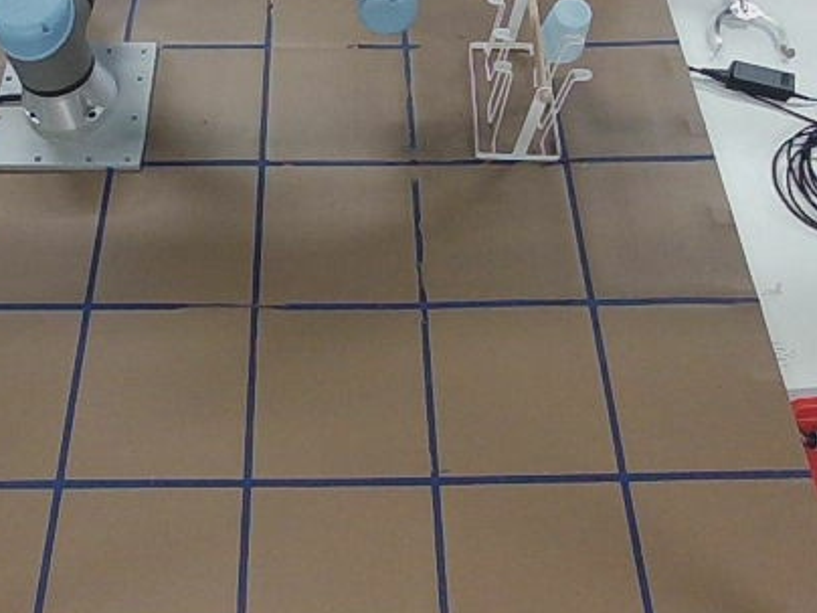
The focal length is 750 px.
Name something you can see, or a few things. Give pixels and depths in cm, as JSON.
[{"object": "blue plastic cup", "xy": [565, 27], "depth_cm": 112.1}, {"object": "grey claw tool", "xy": [739, 11], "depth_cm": 141.1}, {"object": "black power adapter", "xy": [743, 73], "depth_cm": 133.2}, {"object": "white wire cup rack", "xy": [514, 104], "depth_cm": 121.9}]
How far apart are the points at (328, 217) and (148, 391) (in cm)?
35.8
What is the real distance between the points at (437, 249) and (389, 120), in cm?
24.2
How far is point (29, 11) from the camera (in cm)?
102.6
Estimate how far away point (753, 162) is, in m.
1.260
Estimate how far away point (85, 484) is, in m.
0.946
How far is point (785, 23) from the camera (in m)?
1.409
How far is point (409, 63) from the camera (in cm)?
127.4
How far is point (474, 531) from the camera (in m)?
0.913
